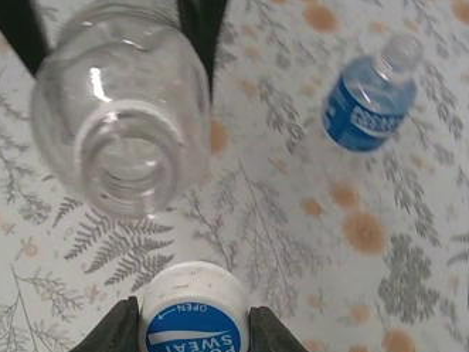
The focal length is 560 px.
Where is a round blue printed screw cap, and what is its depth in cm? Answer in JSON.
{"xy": [186, 334], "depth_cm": 11.9}
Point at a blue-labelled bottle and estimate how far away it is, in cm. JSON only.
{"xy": [371, 98], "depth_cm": 41.0}
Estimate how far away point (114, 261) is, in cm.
44.6
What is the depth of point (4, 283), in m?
0.420
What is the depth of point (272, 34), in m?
0.588
